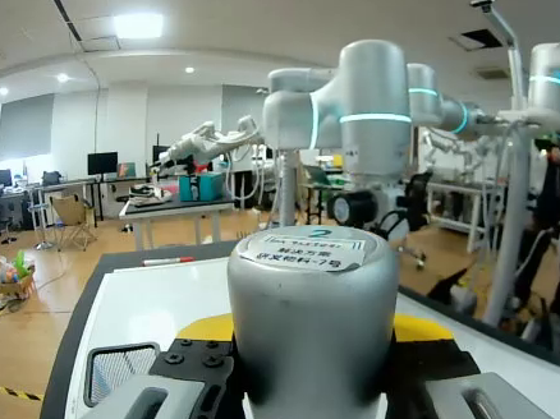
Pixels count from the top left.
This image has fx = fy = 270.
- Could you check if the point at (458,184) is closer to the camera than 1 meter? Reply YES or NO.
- NO.
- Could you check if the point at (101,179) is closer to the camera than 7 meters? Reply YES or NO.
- YES.
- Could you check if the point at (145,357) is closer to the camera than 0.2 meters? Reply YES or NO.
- NO.
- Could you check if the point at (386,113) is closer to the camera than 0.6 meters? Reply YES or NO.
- YES.
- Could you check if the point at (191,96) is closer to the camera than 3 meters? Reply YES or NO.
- NO.
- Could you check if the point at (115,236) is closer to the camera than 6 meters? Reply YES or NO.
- YES.
